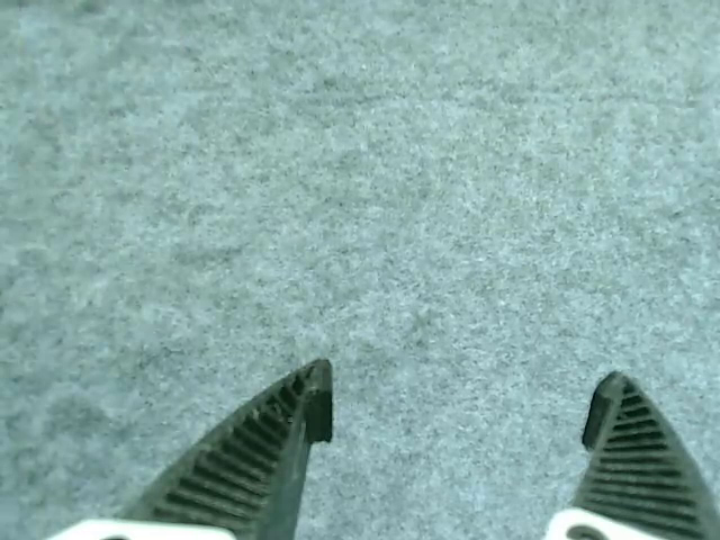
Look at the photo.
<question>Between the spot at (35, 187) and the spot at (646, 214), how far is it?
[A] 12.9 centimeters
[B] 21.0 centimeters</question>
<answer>[B] 21.0 centimeters</answer>
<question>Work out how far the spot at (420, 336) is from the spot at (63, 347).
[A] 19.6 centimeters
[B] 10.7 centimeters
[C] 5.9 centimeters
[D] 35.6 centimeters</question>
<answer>[B] 10.7 centimeters</answer>
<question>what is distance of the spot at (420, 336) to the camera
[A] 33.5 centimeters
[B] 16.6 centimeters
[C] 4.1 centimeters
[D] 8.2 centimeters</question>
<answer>[B] 16.6 centimeters</answer>
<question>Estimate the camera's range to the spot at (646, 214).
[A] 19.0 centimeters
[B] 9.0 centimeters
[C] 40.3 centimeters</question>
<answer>[A] 19.0 centimeters</answer>
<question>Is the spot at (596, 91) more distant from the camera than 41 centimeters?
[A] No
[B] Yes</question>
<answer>[A] No</answer>
